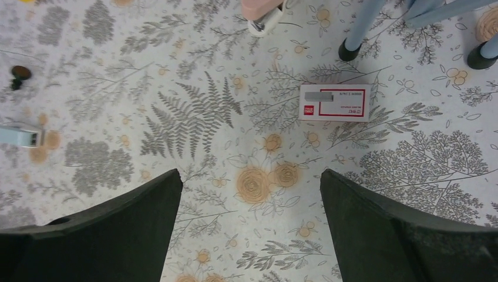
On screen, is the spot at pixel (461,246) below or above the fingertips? below
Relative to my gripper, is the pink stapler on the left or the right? right
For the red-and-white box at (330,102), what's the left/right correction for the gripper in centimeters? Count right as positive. 8.1
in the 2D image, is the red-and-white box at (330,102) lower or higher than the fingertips higher
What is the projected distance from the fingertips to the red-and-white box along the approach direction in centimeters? 11.4
